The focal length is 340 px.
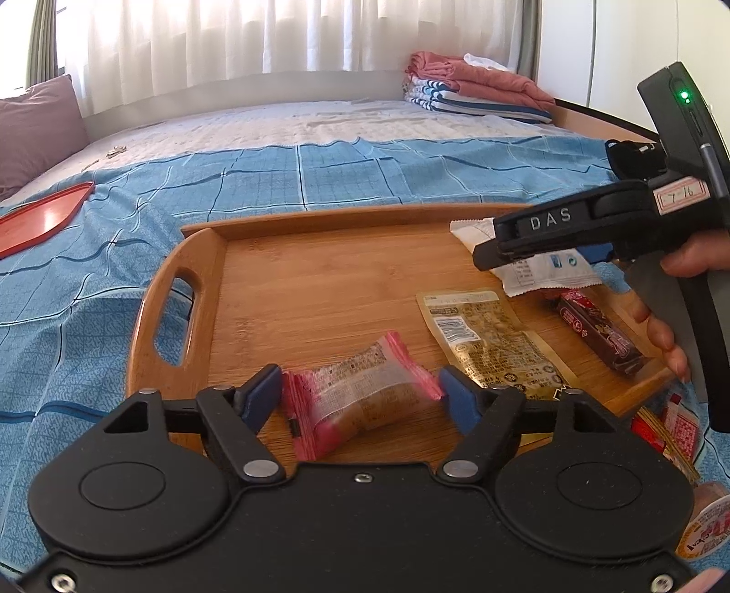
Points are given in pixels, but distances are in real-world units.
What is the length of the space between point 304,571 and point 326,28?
1590 millimetres

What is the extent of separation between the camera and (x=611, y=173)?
54.4 centimetres

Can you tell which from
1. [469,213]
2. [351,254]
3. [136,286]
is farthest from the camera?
[469,213]

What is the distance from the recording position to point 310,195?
0.392 meters

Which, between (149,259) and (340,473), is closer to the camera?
(340,473)

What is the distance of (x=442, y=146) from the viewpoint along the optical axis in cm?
63.5

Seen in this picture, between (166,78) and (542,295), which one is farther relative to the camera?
(166,78)

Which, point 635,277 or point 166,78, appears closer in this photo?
point 635,277

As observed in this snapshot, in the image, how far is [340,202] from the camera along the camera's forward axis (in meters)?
0.379

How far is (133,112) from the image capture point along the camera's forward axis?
3.672 ft

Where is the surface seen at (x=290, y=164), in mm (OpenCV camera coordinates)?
(-110, -186, 486)

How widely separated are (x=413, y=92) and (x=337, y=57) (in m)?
0.369

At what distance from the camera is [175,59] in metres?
1.048

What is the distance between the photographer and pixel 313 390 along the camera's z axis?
141mm

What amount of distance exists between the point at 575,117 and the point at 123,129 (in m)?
1.964

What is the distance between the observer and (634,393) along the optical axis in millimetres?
137

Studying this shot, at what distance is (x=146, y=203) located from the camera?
34.3cm

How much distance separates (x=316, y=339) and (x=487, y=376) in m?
0.098

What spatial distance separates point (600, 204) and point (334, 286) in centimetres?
17.5

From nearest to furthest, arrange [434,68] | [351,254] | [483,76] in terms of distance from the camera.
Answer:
[351,254] → [483,76] → [434,68]

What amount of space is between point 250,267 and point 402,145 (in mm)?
482

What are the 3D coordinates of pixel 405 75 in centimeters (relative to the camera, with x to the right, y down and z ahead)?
(20.1, -100.2, 137.9)

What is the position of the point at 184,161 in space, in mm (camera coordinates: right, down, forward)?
(-334, -236, 545)
